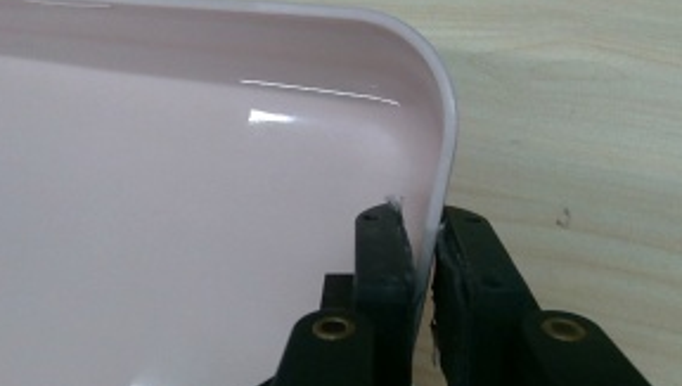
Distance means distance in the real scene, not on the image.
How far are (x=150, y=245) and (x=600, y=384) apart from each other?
0.151 meters

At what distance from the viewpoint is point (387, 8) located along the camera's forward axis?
9.32 inches

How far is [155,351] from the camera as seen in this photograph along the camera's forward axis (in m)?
0.163

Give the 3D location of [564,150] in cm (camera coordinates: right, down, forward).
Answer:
(8.9, -1.7, 20.0)

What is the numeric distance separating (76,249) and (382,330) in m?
0.144

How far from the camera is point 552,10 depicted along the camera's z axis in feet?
0.697

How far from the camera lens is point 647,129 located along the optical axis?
19.2 centimetres

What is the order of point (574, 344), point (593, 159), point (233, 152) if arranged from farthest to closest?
point (593, 159) → point (233, 152) → point (574, 344)

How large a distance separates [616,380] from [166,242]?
0.147m

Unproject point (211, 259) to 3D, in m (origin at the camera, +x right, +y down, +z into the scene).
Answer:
(-0.041, 0.021, 0.168)

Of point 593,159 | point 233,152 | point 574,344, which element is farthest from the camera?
point 593,159

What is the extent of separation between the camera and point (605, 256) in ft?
0.616

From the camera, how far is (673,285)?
17.8 cm

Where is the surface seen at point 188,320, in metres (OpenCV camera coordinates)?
(-0.048, 0.040, 0.163)

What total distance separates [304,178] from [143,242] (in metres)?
0.060

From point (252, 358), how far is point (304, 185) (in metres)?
0.055

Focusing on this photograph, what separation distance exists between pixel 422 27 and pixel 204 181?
12.0 centimetres

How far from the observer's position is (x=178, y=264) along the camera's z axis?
17.0 centimetres

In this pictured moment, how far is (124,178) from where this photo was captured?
0.185 metres

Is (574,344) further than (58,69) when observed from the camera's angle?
No

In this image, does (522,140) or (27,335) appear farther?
(522,140)

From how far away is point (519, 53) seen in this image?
213mm
